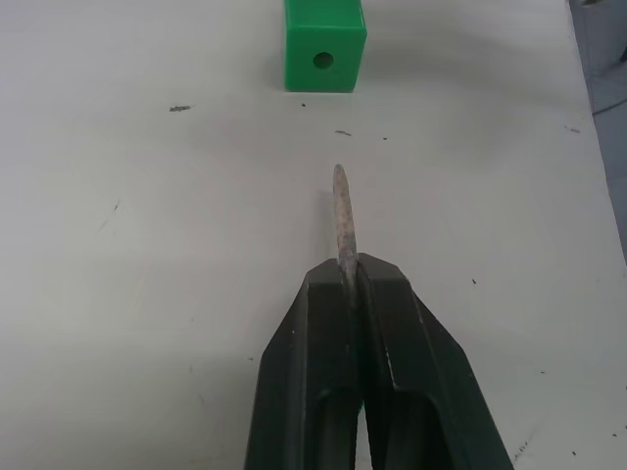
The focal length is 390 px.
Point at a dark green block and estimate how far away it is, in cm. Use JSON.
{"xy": [325, 29], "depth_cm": 13.2}
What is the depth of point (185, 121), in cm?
13.9
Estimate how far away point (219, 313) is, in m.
0.106
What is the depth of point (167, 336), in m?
0.103
